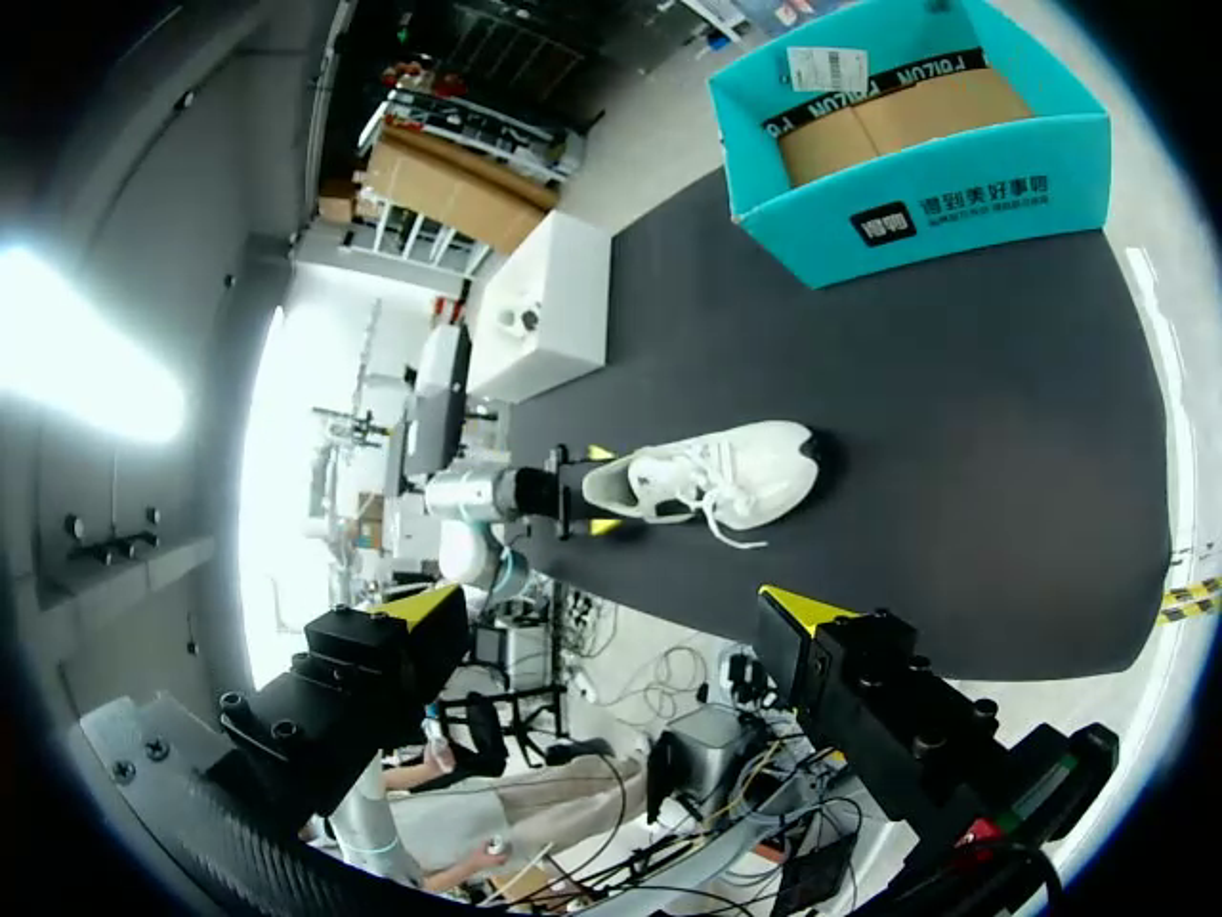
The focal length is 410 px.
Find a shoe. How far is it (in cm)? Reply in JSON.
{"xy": [739, 476], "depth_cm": 39.1}
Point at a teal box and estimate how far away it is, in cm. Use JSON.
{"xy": [913, 186], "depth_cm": 20.4}
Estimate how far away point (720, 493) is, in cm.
39.8
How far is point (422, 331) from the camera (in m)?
4.506
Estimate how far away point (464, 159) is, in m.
2.604
